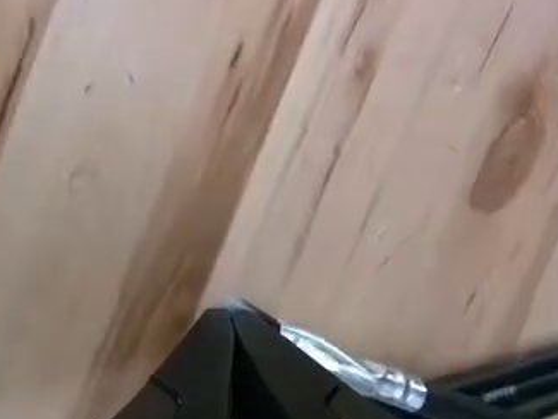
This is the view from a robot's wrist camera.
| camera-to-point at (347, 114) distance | 11.4 cm |
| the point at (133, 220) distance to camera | 9.4 cm |
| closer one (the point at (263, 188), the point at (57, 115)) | The point at (57, 115) |
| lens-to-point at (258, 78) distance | 10.1 cm |
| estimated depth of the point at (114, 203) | 9.2 cm |
